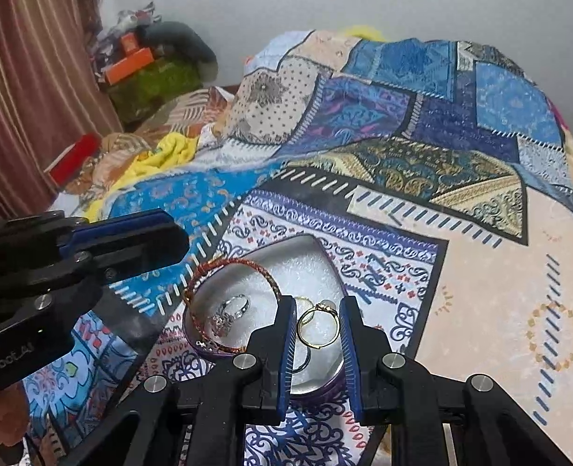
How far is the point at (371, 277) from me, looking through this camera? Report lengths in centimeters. 19.5 centimeters
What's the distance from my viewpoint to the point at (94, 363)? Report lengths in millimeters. 182 millimeters
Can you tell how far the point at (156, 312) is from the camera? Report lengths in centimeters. 20.8 centimeters
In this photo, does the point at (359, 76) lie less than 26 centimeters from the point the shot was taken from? no
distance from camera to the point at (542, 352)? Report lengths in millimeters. 125 millimeters
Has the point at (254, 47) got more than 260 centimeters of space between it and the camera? no
